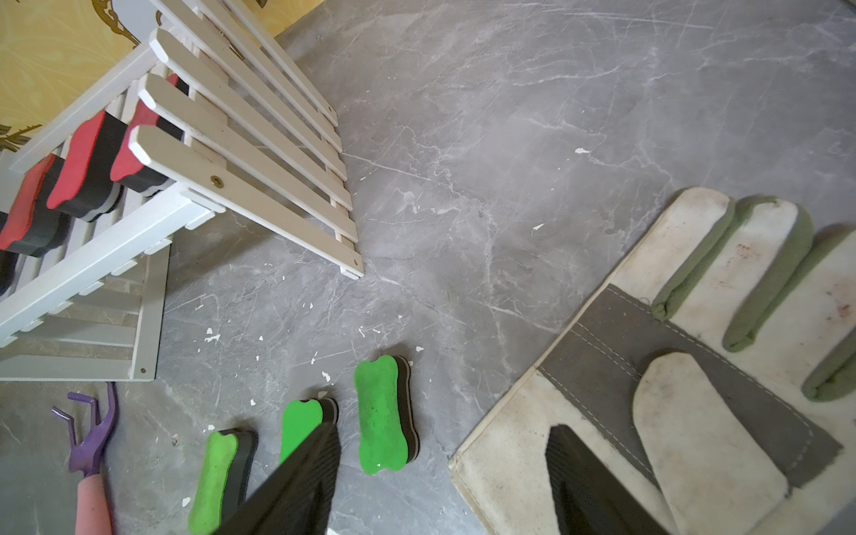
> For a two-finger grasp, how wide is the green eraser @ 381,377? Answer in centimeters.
3.9 centimetres
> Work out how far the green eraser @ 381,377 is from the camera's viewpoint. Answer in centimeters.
22.4 centimetres
